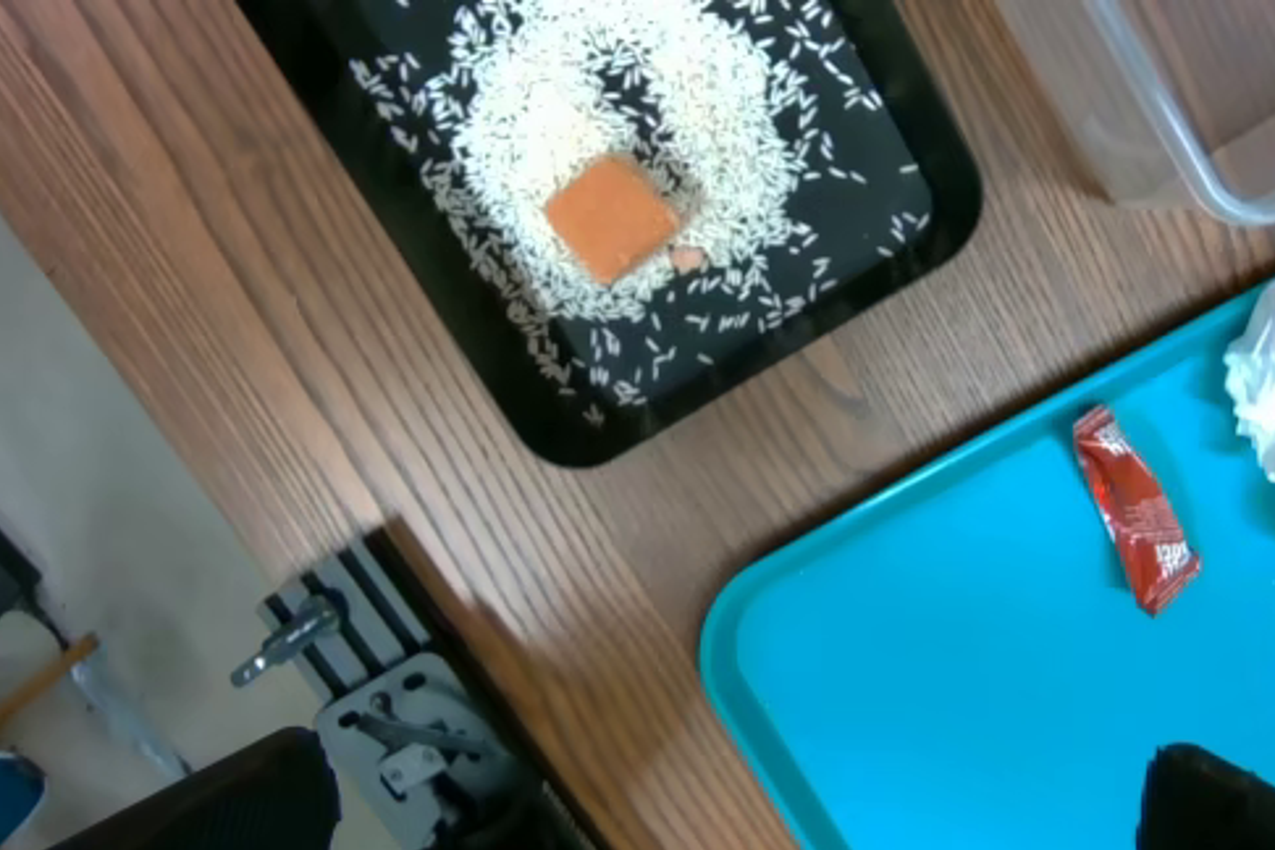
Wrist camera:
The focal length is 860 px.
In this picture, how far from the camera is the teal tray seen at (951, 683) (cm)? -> The distance from the camera to the teal tray seen at (951, 683) is 36.6 centimeters.
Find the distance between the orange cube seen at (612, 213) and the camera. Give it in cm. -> Along the camera's viewing axis, the orange cube seen at (612, 213) is 30.5 centimeters out.
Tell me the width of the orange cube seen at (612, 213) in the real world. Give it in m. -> The physical width of the orange cube seen at (612, 213) comes out to 0.036 meters.
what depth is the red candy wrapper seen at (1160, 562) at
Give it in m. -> The red candy wrapper seen at (1160, 562) appears at a camera distance of 0.332 meters.
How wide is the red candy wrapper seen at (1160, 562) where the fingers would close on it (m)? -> A grasp on the red candy wrapper seen at (1160, 562) requires a jaw opening of about 0.024 meters.
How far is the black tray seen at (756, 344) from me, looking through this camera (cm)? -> Seen from the camera, the black tray seen at (756, 344) lies at a depth of 33.9 centimeters.
